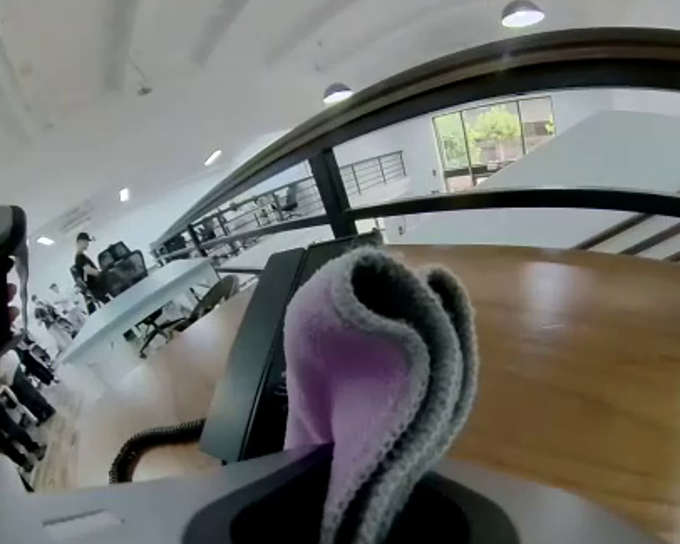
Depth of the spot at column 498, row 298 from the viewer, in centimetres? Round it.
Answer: 24
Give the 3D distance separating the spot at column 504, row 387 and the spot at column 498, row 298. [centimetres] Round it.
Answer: 12
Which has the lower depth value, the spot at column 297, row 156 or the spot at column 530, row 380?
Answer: spot at column 530, row 380
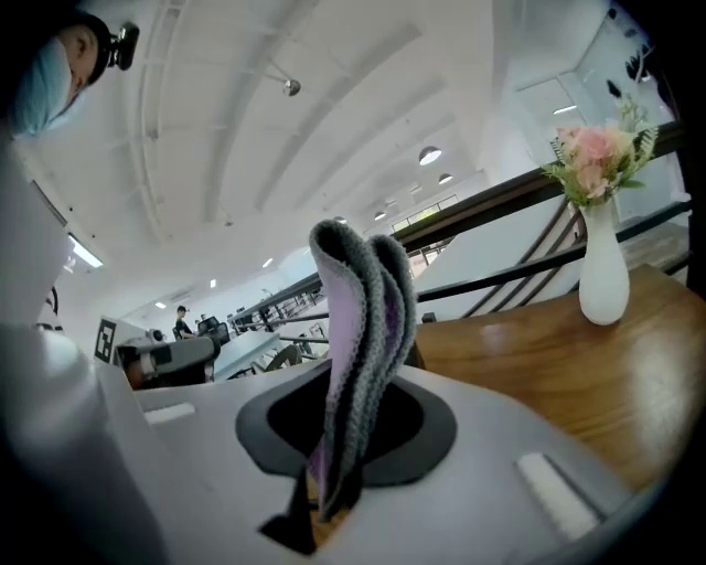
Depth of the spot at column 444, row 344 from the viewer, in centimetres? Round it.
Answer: 37
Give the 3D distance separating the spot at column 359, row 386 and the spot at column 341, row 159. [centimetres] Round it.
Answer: 531
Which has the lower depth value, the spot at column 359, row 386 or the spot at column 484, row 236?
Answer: spot at column 359, row 386
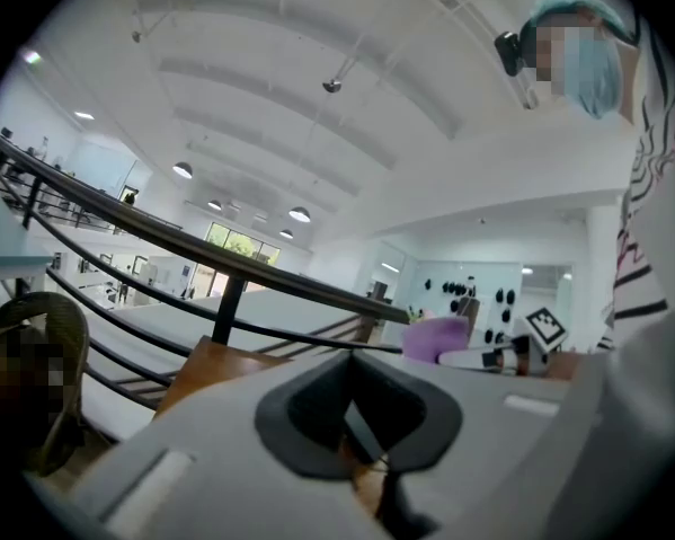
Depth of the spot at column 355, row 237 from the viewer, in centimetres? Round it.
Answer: 419
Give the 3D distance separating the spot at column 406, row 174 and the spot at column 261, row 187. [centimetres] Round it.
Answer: 440
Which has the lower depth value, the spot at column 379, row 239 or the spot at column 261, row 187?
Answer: spot at column 379, row 239
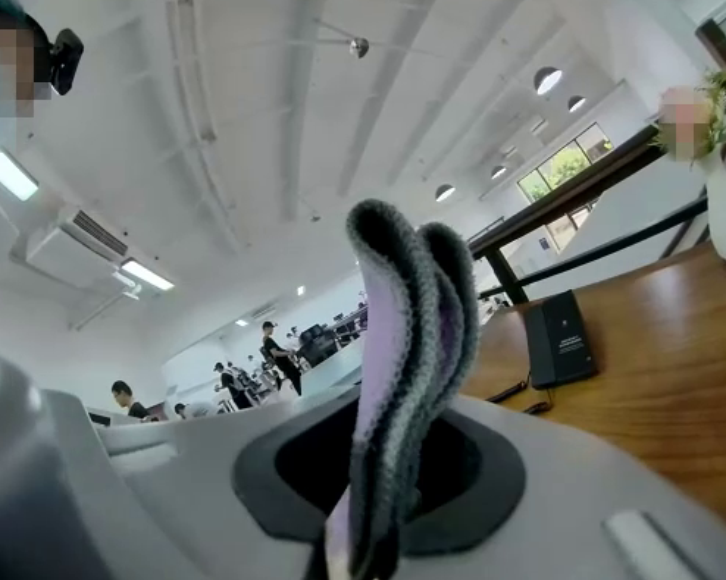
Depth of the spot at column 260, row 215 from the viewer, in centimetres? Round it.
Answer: 462
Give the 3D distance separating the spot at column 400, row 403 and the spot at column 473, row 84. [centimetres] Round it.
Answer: 569
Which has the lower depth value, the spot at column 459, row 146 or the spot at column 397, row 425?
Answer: spot at column 397, row 425
